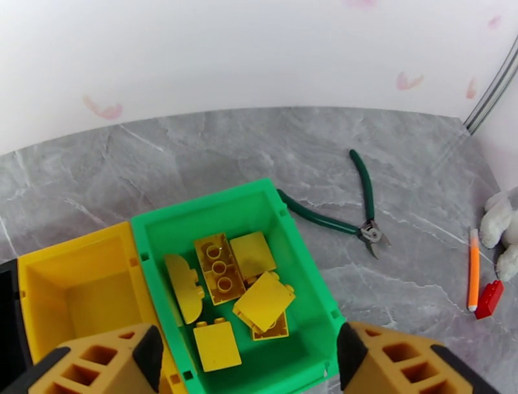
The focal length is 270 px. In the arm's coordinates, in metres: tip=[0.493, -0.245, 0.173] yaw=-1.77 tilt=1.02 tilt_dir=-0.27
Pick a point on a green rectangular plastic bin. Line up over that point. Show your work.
Green rectangular plastic bin: pixel (290, 364)
Going straight down, the gripper lands at: (235, 343)
Error right in the image ~ 0.052 m
Error up in the image ~ -0.021 m
Image right, in the arm's axes = (cos(yaw), sin(yaw)) = (cos(-1.77), sin(-1.77)) = (-0.198, -0.980)
Image up, in the arm's axes = (-sin(yaw), cos(yaw)) = (0.980, -0.198)
Move = error right * image right + error up * image up = 0.052 * (-0.198, -0.980) + (-0.021) * (0.980, -0.198) = (-0.031, -0.047) m
Target = tip + move = (0.493, -0.245) + (-0.031, -0.047) = (0.462, -0.292) m
Length of the move = sqrt((-0.031)**2 + (-0.047)**2) = 0.056 m
Lined up already (within 0.02 m)? 0.056 >= 0.02, so no
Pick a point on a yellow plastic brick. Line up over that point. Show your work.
Yellow plastic brick: pixel (216, 343)
Going straight down, the gripper lands at: (235, 343)
Error right in the image ~ -0.015 m
Error up in the image ~ -0.001 m
Image right, in the arm's axes = (cos(yaw), sin(yaw)) = (cos(-1.77), sin(-1.77)) = (-0.198, -0.980)
Image up, in the arm's axes = (-sin(yaw), cos(yaw)) = (0.980, -0.198)
Move = error right * image right + error up * image up = -0.015 * (-0.198, -0.980) + (-0.001) * (0.980, -0.198) = (0.002, 0.015) m
Target = tip + move = (0.493, -0.245) + (0.002, 0.015) = (0.495, -0.230) m
Length of the move = sqrt(0.002**2 + 0.015**2) = 0.015 m
Lined up already (within 0.02 m)? 0.015 < 0.02, so yes
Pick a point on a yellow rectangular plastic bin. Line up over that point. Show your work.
Yellow rectangular plastic bin: pixel (83, 288)
Going straight down, the gripper lands at: (235, 343)
Error right in the image ~ -0.159 m
Error up in the image ~ 0.037 m
Image right, in the arm's axes = (cos(yaw), sin(yaw)) = (cos(-1.77), sin(-1.77)) = (-0.198, -0.980)
Image up, in the arm's axes = (-sin(yaw), cos(yaw)) = (0.980, -0.198)
Move = error right * image right + error up * image up = -0.159 * (-0.198, -0.980) + 0.037 * (0.980, -0.198) = (0.068, 0.148) m
Target = tip + move = (0.493, -0.245) + (0.068, 0.148) = (0.561, -0.097) m
Length of the move = sqrt(0.068**2 + 0.148**2) = 0.163 m
Lined up already (within 0.02 m)? 0.163 >= 0.02, so no
